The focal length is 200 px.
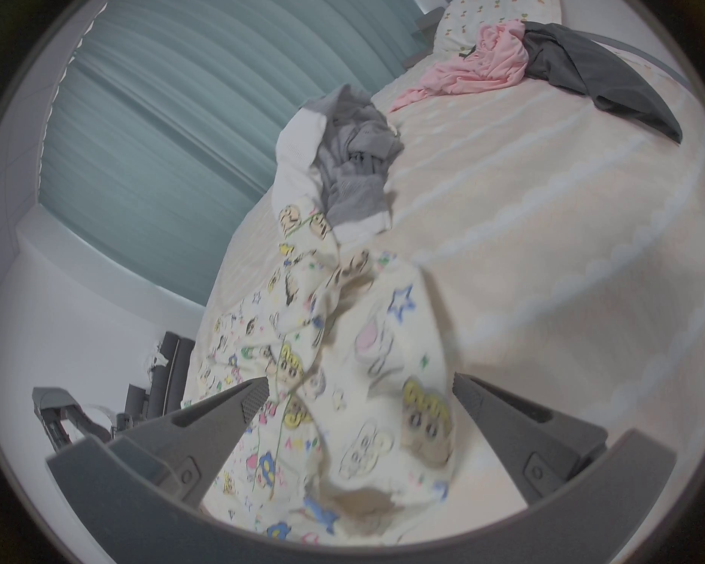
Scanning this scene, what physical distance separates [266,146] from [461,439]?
5.091 ft

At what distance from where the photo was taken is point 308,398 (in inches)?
7.18

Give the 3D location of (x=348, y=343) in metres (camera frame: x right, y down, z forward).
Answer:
(-0.003, 0.055, 0.171)

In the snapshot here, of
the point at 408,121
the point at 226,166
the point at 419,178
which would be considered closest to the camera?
the point at 419,178

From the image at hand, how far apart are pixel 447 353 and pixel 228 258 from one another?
1.10 meters

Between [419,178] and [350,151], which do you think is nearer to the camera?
[419,178]

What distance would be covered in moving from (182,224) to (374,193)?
1.87 meters

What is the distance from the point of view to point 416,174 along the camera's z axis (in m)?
0.23

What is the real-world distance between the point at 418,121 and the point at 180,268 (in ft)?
7.49

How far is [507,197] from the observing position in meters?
0.14

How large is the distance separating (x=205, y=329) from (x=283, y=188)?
663 millimetres

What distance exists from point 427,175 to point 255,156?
54.32 inches

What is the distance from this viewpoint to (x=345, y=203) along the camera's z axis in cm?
23.1

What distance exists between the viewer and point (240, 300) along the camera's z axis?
1.507 feet

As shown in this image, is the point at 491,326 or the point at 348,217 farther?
the point at 348,217

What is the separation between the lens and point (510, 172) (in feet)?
0.46

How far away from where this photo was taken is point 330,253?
0.854ft

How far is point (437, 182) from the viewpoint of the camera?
0.660 feet

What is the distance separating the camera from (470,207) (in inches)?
6.27

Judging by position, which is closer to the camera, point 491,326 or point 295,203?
point 491,326

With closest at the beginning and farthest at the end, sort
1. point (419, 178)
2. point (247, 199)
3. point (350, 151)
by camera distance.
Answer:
point (419, 178) < point (350, 151) < point (247, 199)

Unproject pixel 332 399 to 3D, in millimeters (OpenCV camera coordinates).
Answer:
(-19, 107, 163)

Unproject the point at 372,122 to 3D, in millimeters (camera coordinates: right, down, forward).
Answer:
(35, -283, 290)
